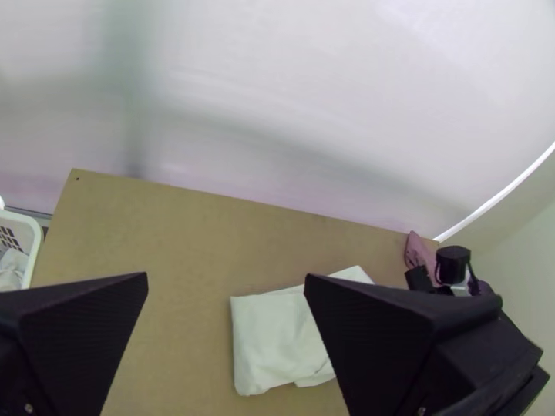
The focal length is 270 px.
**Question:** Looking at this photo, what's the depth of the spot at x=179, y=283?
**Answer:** About 43.5 cm from the camera.

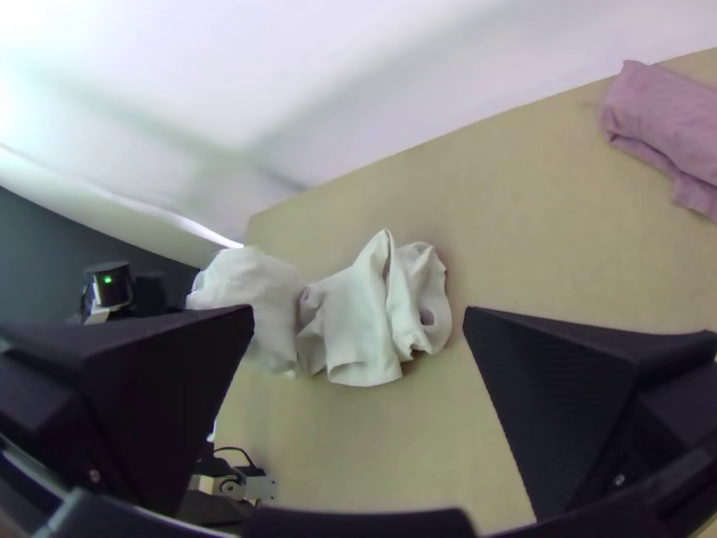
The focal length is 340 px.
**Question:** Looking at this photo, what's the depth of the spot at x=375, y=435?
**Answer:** About 47.4 cm from the camera.

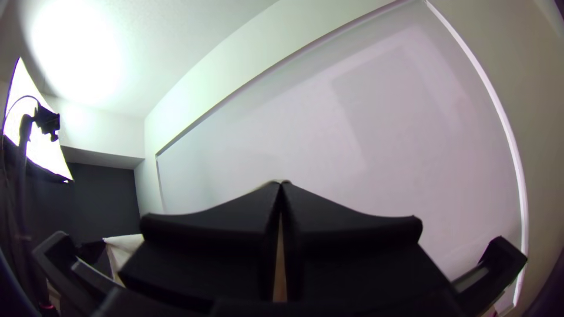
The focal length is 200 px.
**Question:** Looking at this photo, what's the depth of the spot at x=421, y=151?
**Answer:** About 56.0 cm from the camera.

